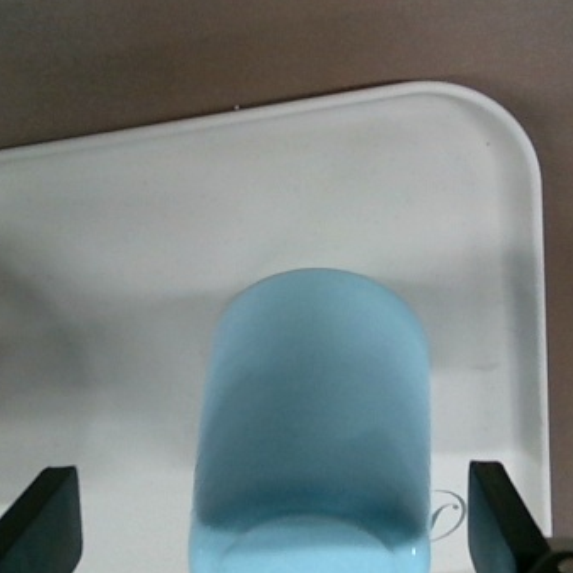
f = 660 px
[INFO] the glossy blue cup located at (311,495) horizontal offset from tool tip: right: 0.3 inches
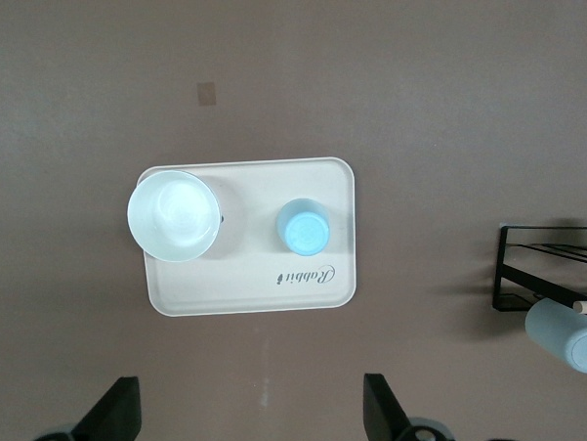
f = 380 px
[INFO] the white bowl located at (173,210) horizontal offset from tool tip: left: 5.3 inches
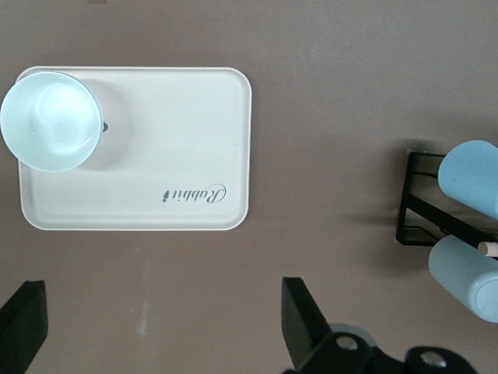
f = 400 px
[INFO] the white bowl located at (51,120) horizontal offset from tool tip: left: 6.7 inches
